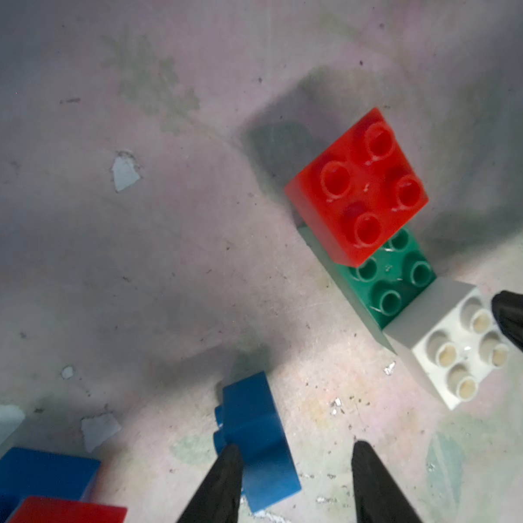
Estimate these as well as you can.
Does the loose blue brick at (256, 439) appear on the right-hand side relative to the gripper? No.
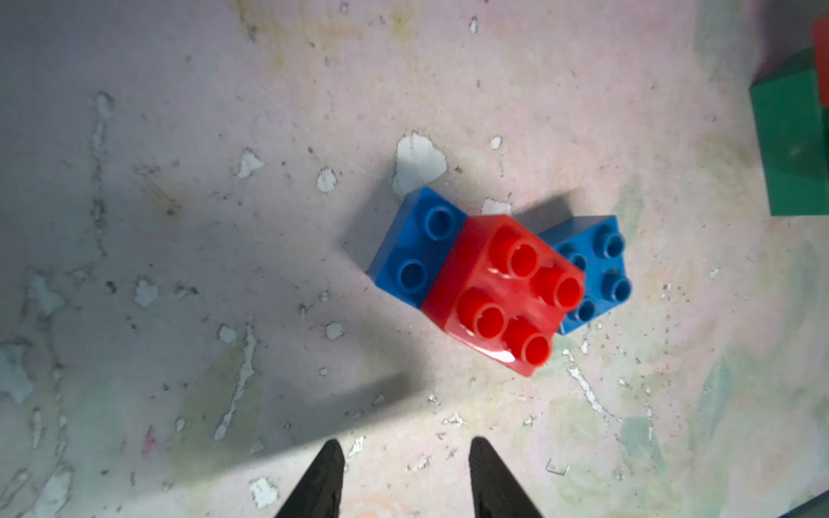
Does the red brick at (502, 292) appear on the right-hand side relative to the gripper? Yes.
